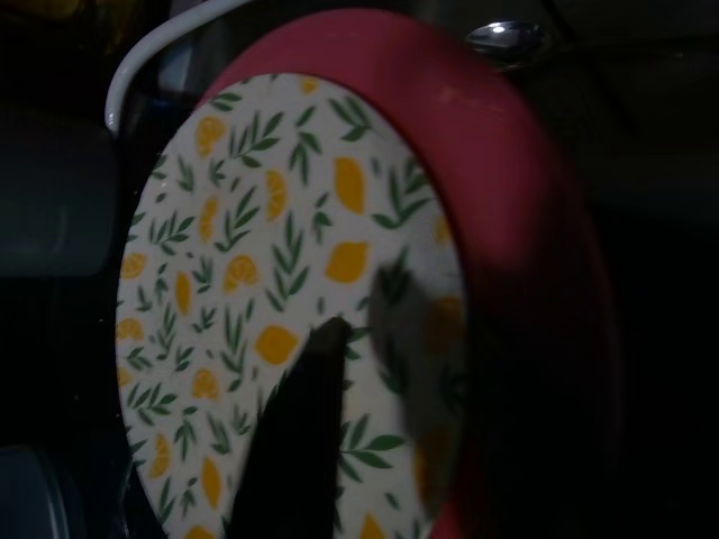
<question>I'd like to know the distance between point 299,256 and point 189,475. Give it in inches. Say it as you would aloud.</question>
<answer>five inches</answer>
<question>What's the camera depth reading for point 154,441 in inches? Say it as you would aloud.</question>
<answer>eight inches</answer>
<question>Calculate the distance from point 475,84 to point 208,329. Give it in inches. Say it as you would aloud.</question>
<answer>six inches</answer>
<question>Does point 299,256 appear deeper in the image than point 475,84? Return a boolean.</question>
<answer>true</answer>
<question>How distant is point 154,441 from point 465,513 in inches? Say it as you would aloud.</question>
<answer>six inches</answer>
<question>In terms of distance from the camera, does point 465,513 exceed point 189,475? Return a boolean.</question>
<answer>false</answer>
<question>Point 208,329 vs point 310,225: is the first one nearer the camera? Return a boolean.</question>
<answer>false</answer>
